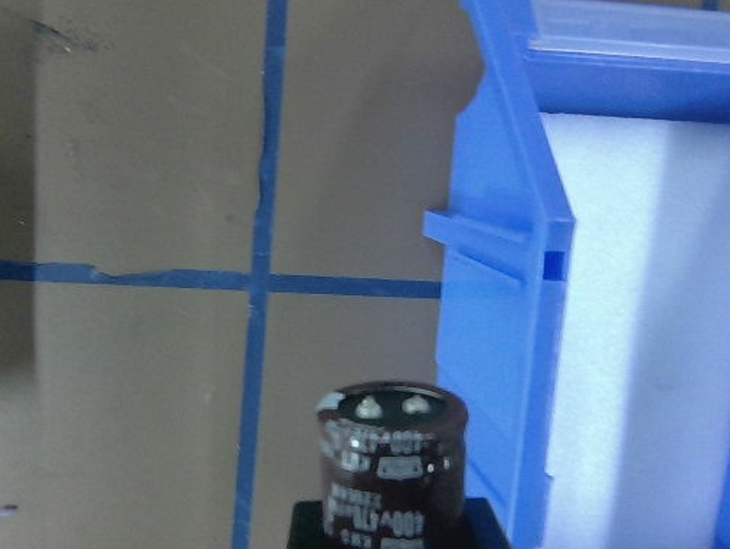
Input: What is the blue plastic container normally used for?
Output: Storing or sorting items
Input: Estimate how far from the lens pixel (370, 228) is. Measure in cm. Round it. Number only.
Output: 35
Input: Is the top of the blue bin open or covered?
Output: Open
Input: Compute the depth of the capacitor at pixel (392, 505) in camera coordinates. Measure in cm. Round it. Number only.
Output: 13
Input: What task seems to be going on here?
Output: Picking and placing a small part
